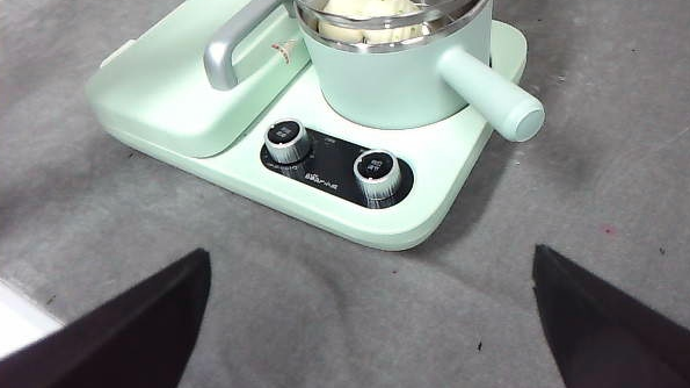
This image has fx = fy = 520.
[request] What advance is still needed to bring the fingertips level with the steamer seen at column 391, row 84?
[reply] 268mm.
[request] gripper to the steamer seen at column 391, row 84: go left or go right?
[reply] Right.
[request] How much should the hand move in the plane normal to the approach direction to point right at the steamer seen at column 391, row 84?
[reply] Right by 15mm, down by 29mm.
